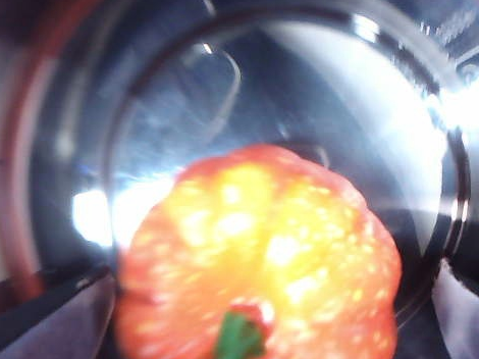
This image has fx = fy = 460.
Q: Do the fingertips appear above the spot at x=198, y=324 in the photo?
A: Yes.
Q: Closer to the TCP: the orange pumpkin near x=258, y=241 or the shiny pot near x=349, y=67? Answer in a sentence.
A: In the comparison of the orange pumpkin near x=258, y=241 and the shiny pot near x=349, y=67, the gripper's nearest is the orange pumpkin.
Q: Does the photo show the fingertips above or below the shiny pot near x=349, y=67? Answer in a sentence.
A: The fingertips appear below the shiny pot near x=349, y=67 in the photo.
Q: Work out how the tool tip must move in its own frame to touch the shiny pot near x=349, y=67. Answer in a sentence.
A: In the tool frame, the offset from the fingertips to the shiny pot near x=349, y=67 is 2.3 cm to the right, 5.6 cm up and 3.1 cm forward.
